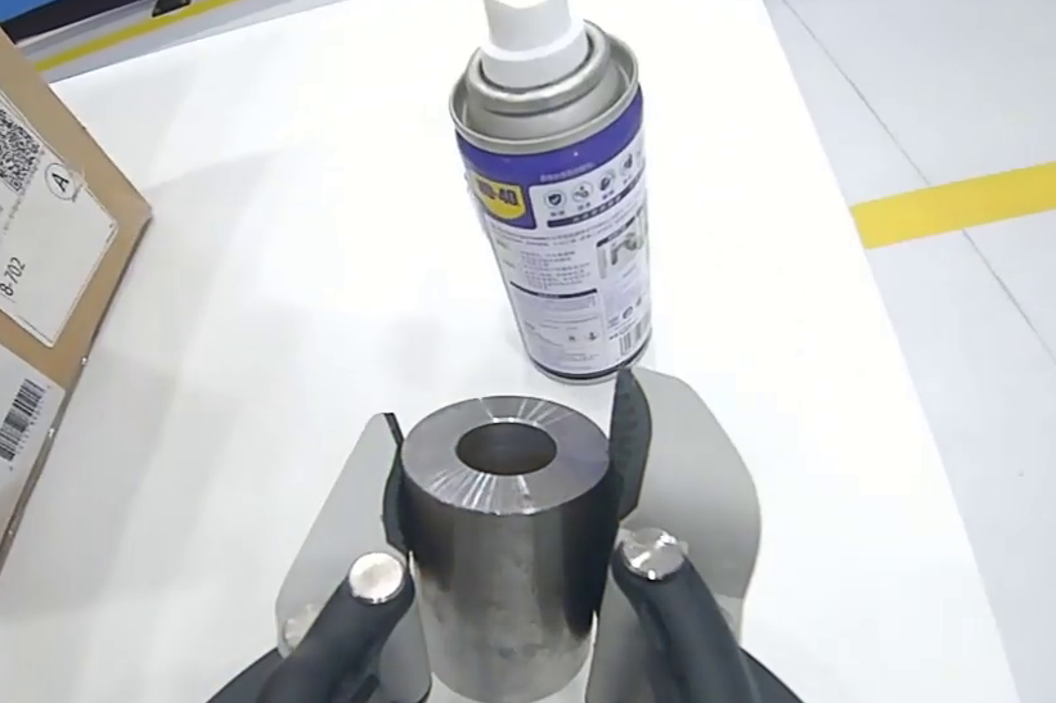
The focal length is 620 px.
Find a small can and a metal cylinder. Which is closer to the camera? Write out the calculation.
Small can: at (547, 102), depth ≈ 12.9 cm
Metal cylinder: at (507, 503), depth ≈ 9.4 cm
Depths: 9.4 < 12.9
Closer to the camera: metal cylinder
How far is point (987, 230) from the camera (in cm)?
90.2
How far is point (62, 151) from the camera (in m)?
0.26
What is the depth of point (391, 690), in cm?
8.6
